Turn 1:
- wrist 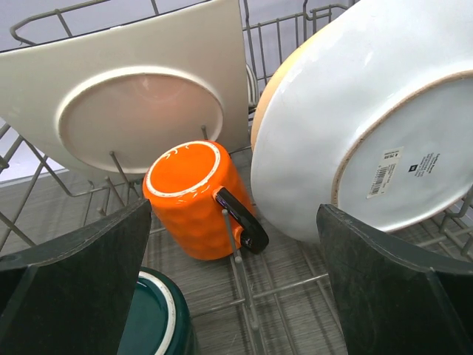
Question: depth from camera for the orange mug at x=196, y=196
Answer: Maybe 22.9 centimeters.

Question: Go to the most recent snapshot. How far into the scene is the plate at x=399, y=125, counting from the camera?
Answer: 16.4 centimeters.

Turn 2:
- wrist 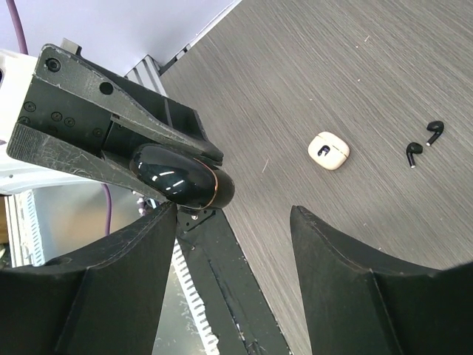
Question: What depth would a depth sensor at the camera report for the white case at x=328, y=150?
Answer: Roughly 39.6 centimeters from the viewpoint.

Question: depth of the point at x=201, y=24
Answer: I'd say 64.8 centimeters.

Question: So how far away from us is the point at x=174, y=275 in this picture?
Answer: Approximately 49.6 centimeters.

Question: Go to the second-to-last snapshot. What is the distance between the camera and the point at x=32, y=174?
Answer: It's about 52.5 centimeters away.

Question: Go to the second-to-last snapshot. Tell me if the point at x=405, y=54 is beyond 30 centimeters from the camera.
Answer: no

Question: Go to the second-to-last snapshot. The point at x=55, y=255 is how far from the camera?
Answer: Roughly 7.9 centimeters from the viewpoint.

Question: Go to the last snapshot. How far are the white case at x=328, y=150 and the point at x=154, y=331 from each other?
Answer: It's about 33.9 centimeters.

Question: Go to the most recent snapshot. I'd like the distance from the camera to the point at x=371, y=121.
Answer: Estimated at 40.1 centimeters.

